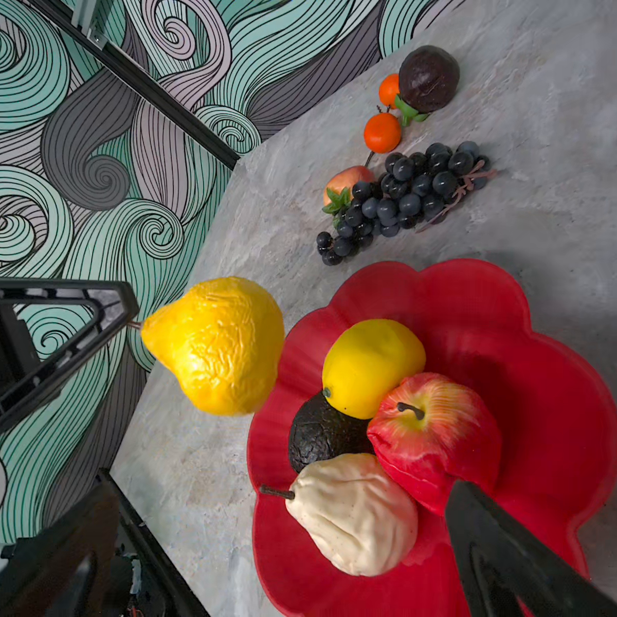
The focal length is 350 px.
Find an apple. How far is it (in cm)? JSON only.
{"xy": [435, 432], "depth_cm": 18.4}
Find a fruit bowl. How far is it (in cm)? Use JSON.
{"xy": [547, 342], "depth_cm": 17.8}
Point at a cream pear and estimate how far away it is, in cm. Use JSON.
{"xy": [356, 513], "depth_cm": 19.8}
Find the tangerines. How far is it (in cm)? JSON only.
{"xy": [381, 132], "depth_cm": 40.5}
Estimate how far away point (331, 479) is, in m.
0.210
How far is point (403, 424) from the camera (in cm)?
19.6
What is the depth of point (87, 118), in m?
0.712
